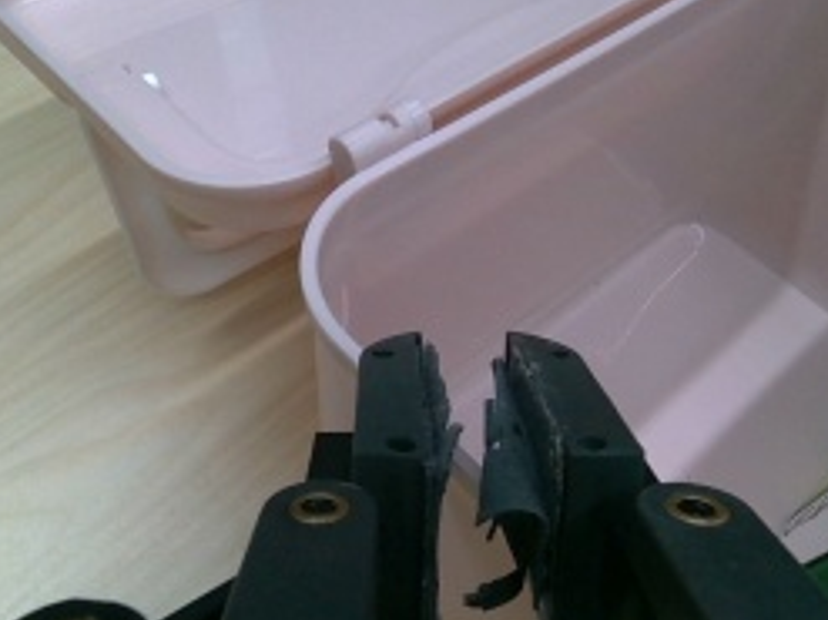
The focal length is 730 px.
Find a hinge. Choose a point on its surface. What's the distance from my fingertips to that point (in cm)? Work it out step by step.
Where the fingertips would meet: at (464, 410), depth ≈ 11.4 cm
Hinge: at (387, 132), depth ≈ 13.8 cm
Forward = object depth - fingertip depth = 13.8 - 11.4 = 2.4 cm
Right of the fingertips ≈ -1.2 cm
Down from the fingertips ≈ -5.1 cm
Distance = sqrt(forward^2 + right^2 + down^2) = sqrt(2.4^2 + (-1.2)^2 + (-5.1)^2) = 5.8 cm
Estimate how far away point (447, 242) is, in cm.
17.3
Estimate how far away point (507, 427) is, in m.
0.096
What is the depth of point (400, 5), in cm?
22.4
